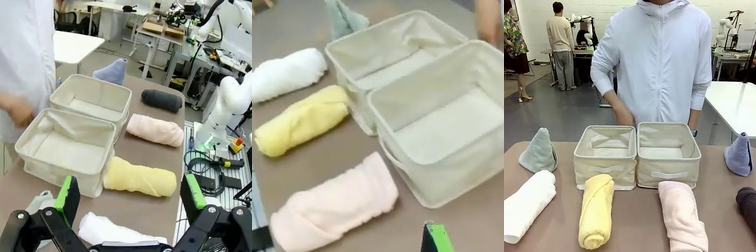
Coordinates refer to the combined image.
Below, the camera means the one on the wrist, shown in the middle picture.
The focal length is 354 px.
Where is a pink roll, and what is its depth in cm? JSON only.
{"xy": [334, 205], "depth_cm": 59.9}
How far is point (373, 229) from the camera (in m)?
0.621
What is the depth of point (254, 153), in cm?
85.8
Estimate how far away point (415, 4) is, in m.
2.723
